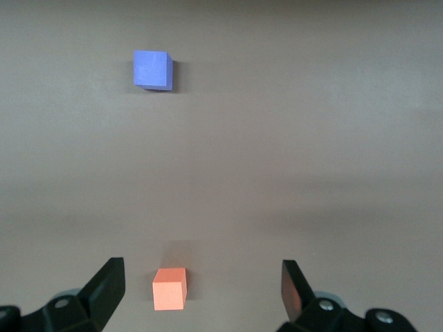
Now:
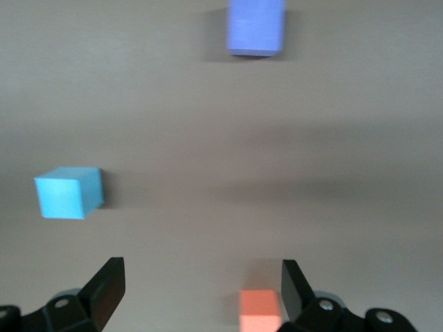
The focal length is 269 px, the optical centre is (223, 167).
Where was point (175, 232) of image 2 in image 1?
[105, 218]
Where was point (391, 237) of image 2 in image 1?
[269, 222]
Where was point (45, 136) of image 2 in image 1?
[8, 143]
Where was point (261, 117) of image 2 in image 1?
[167, 132]
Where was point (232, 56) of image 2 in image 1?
[144, 90]
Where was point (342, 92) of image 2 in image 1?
[221, 115]
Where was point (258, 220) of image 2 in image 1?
[168, 208]
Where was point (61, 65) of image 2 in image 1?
[25, 93]
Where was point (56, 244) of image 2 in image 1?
[9, 230]
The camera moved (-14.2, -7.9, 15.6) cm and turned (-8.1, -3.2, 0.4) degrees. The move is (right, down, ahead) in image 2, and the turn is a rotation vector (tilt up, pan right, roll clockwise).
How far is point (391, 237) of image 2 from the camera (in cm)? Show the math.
Match in image 1: (269, 222)
Lens distortion: small
Without the rotation = (269, 222) rotated by (8.1, 3.2, -0.4) degrees = (284, 183)
Parallax in x = 284 - 391 = -107 px
Pixels from centre = 284 - 223 = 61 px
Depth = (focal length * move right - pixels from centre * move ahead) / parallax = (269 * (-14.2) - 61 * 15.6) / (-107) = (-3819.8 - 951.6) / (-107) = -4771.4 / (-107) = 44.6 cm
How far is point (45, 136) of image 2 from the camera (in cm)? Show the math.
Match in image 1: (8, 143)
Lens distortion: small
Without the rotation = (8, 143) rotated by (8.1, 3.2, -0.4) degrees = (27, 107)
Parallax in y = 107 - 136 = -29 px
Pixels from centre = 107 - 167 = -60 px
Depth = (focal length * move down - pixels from centre * move ahead) / parallax = (269 * (-7.9) - (-60) * 15.6) / (-29) = (-2125.1 - (-936)) / (-29) = -1189.1 / (-29) = 41.0 cm
